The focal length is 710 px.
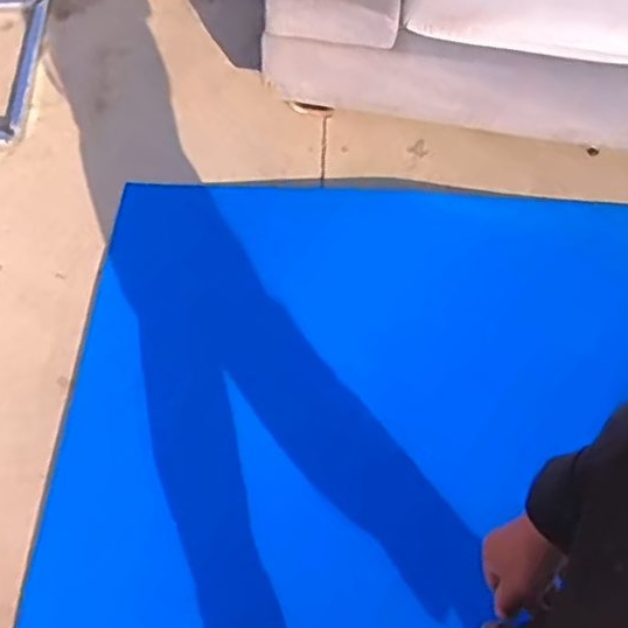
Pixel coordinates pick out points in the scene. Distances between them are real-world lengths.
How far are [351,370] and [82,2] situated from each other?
1357 millimetres

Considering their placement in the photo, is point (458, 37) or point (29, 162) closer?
point (458, 37)

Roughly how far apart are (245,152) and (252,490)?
32.23 inches

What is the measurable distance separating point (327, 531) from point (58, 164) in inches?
41.84

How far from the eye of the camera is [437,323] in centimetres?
185.6

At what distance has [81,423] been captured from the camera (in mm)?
1512

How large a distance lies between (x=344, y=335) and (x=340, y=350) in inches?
1.58

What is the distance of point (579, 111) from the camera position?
1.60 m

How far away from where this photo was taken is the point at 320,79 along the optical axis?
1664 mm

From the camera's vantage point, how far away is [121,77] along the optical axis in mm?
1888

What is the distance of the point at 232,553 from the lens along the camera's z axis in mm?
1399

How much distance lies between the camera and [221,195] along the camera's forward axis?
1728 millimetres

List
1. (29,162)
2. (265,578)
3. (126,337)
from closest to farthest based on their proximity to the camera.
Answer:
1. (265,578)
2. (126,337)
3. (29,162)

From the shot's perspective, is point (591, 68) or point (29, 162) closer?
point (591, 68)

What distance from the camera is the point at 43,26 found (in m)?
1.98

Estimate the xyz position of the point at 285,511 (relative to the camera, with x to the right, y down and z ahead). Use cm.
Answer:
(-5.3, 36.2, 141.8)

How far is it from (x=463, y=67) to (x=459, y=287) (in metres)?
0.57

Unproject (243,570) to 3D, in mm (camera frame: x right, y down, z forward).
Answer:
(-128, 454, 1387)

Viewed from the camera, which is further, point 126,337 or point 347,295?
point 347,295

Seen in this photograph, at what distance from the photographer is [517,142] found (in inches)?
67.11

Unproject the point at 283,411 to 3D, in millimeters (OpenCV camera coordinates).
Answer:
(-62, 189, 1492)

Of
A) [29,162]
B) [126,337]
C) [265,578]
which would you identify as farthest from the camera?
[29,162]

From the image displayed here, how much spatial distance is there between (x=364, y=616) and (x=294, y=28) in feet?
3.91
